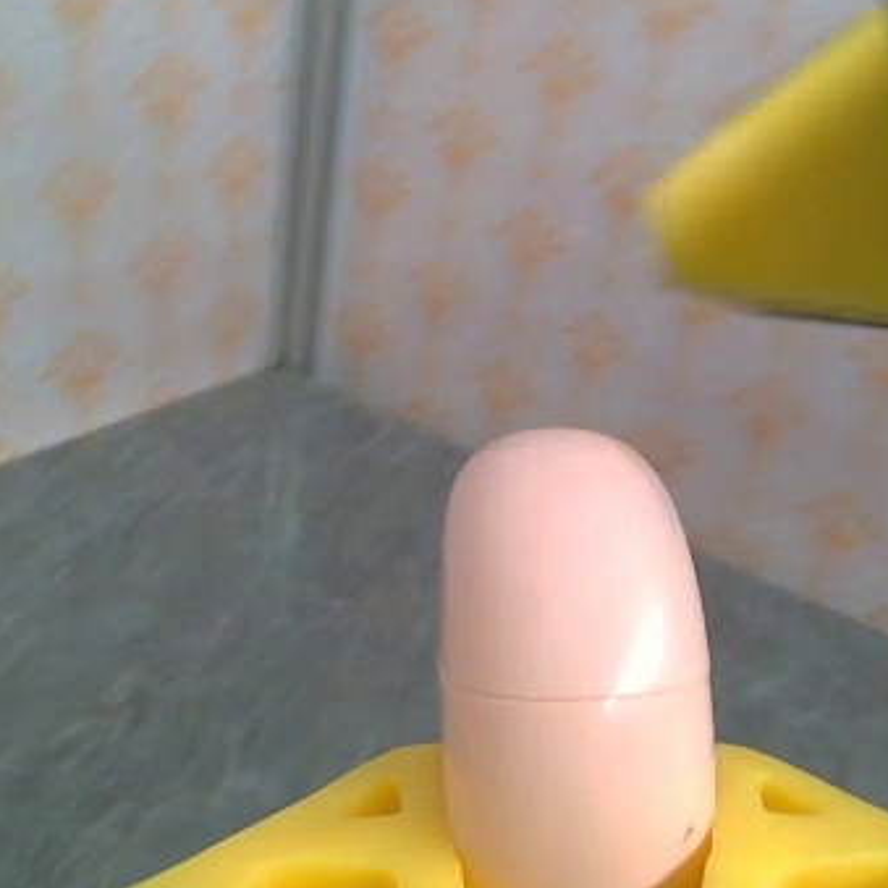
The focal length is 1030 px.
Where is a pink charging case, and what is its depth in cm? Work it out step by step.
Position in the image: (574, 677)
Edge pixels: (444, 723), (711, 711)
Span in pixels = √((711 - 444)² + (723 - 711)²) = 267 px
True span ≈ 1.9 cm
Distance from the camera = focal length × true span / span in pixels = 1030 × 1.9 / 267 = 7.3 cm
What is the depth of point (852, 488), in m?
0.717
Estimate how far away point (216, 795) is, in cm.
45.5
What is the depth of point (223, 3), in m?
0.717
